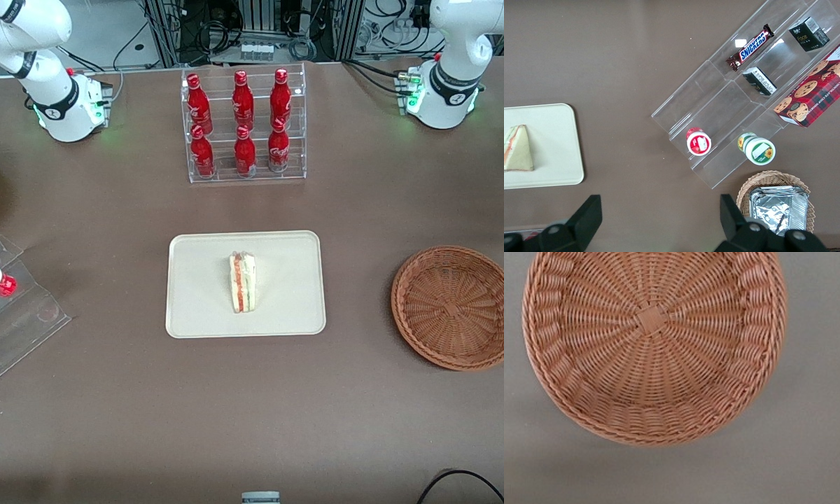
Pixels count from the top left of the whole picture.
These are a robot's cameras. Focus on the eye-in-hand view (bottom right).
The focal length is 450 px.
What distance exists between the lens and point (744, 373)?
542 mm

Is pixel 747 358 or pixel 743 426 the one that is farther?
pixel 743 426

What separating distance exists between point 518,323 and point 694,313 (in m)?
0.216

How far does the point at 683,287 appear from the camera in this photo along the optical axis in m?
0.541

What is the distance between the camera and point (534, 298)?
0.482 m

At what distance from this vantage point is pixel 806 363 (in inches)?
23.08

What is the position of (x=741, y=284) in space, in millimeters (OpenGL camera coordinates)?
(80, 108, -541)

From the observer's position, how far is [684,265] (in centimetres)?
53.7

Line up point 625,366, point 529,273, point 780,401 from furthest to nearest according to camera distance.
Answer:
point 780,401 > point 625,366 > point 529,273

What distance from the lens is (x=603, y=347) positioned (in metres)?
0.542

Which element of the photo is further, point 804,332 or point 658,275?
point 804,332

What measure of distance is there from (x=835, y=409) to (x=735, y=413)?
15.5 cm

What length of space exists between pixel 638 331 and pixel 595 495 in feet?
0.752

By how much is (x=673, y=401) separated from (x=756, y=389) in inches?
4.10

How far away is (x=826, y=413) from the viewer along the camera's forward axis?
0.602m

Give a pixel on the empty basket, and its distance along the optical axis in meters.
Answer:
(654,323), 0.544 meters

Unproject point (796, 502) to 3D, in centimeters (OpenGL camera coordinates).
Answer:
(16.9, -17.1, -62.2)

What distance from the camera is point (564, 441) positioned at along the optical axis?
0.571 m
